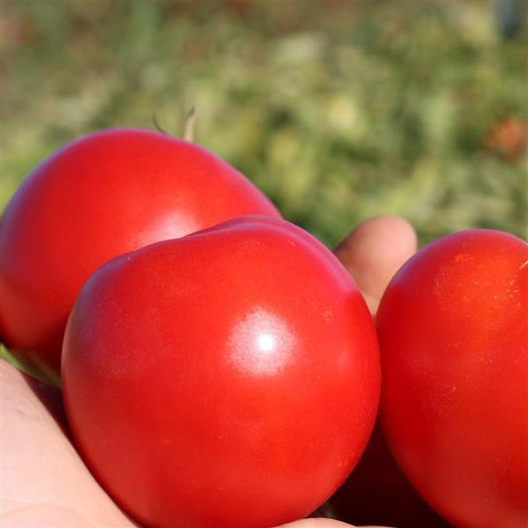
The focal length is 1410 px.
Which is more close to camera, the tomato stem or the red tomato located at (461, 375)?
1: the red tomato 2: the tomato stem
1
Could you estimate how far point (39, 440) is from the camera?
1: 29.0 centimetres 2: 9.8 centimetres 3: 16.9 centimetres 4: 5.7 centimetres
1
Find out if point (520, 392) is farther than 13 centimetres from the camera
1: Yes 2: No
1
